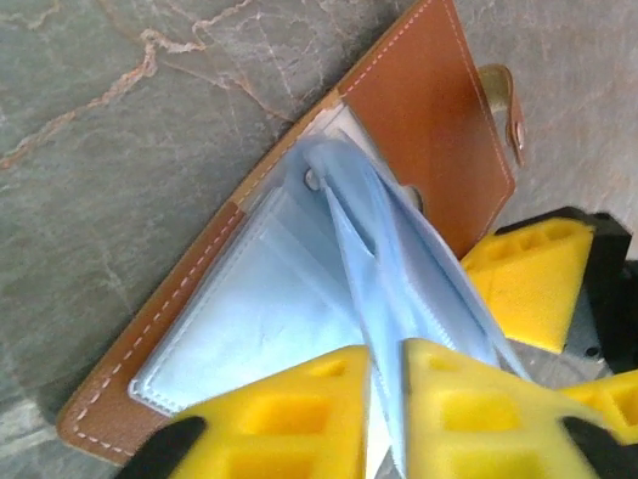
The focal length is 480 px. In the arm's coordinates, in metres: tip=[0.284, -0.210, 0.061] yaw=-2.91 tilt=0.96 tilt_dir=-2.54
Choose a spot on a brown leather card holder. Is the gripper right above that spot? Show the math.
Brown leather card holder: pixel (438, 127)
Going straight down, the gripper lands at: (250, 312)
Offset right in the picture ~ 0.081 m
Offset up in the picture ~ 0.044 m
Picture right, in the arm's axes = (cos(yaw), sin(yaw)) = (cos(-2.91), sin(-2.91)) = (-0.973, -0.230)
Picture up, in the arm's axes = (-sin(yaw), cos(yaw)) = (0.230, -0.973)
Move = offset right * picture right + offset up * picture up = 0.081 * (-0.973, -0.230) + 0.044 * (0.230, -0.973) = (-0.069, -0.061) m
Target = tip + move = (0.284, -0.210) + (-0.069, -0.061) = (0.215, -0.271) m
Distance to move = sqrt((-0.069)**2 + (-0.061)**2) = 0.092 m
Lined up (within 0.02 m)? 0.092 >= 0.02, so no
